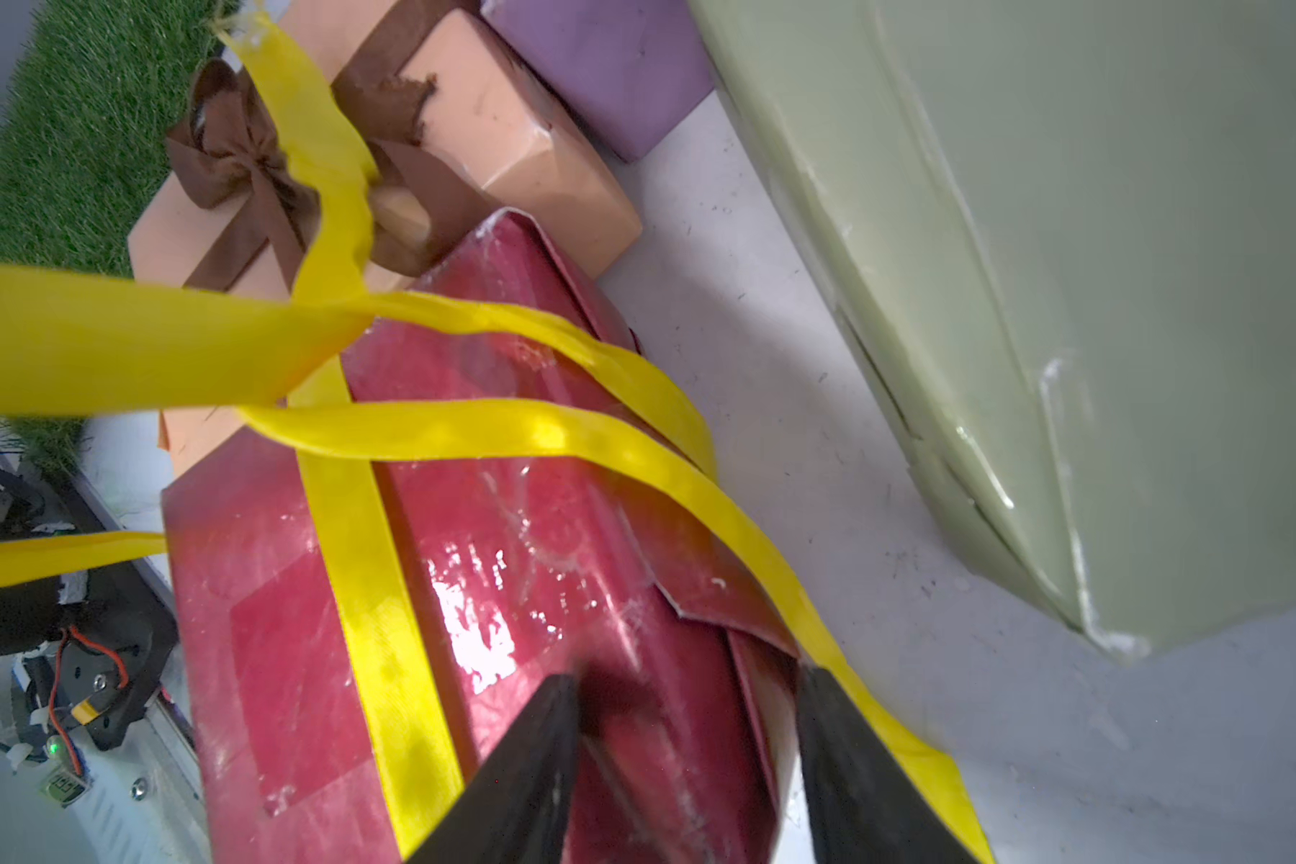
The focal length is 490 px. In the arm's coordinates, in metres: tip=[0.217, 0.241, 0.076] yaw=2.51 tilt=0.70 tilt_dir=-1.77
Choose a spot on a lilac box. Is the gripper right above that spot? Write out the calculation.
Lilac box: pixel (616, 55)
Where the gripper would land: (685, 699)
Error right in the image ≈ -0.029 m
Error up in the image ≈ 0.161 m
Image right, in the arm's axes = (cos(yaw), sin(yaw)) = (cos(2.51), sin(2.51)) = (-0.807, 0.590)
Image up, in the arm's axes = (-sin(yaw), cos(yaw)) = (-0.590, -0.807)
Move = error right · image right + error up · image up = -0.029 · (-0.807, 0.590) + 0.161 · (-0.590, -0.807) = (-0.072, -0.147) m
Goal = tip + move = (0.217, 0.241) + (-0.072, -0.147) = (0.145, 0.094) m
Length of the move = √((-0.072)² + (-0.147)²) = 0.164 m
Lined up (within 0.02 m)? 0.164 ≥ 0.02, so no
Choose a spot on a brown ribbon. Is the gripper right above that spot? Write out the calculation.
Brown ribbon: pixel (223, 142)
Where the gripper would land: (685, 699)
Error right in the image ≈ -0.160 m
Error up in the image ≈ 0.144 m
Image right, in the arm's axes = (cos(yaw), sin(yaw)) = (cos(2.51), sin(2.51)) = (-0.807, 0.590)
Image up, in the arm's axes = (-sin(yaw), cos(yaw)) = (-0.590, -0.807)
Move = error right · image right + error up · image up = -0.160 · (-0.807, 0.590) + 0.144 · (-0.590, -0.807) = (0.044, -0.211) m
Goal = tip + move = (0.217, 0.241) + (0.044, -0.211) = (0.261, 0.030) m
Length of the move = √(0.044² + (-0.211)²) = 0.216 m
Lined up (within 0.02 m)? 0.216 ≥ 0.02, so no
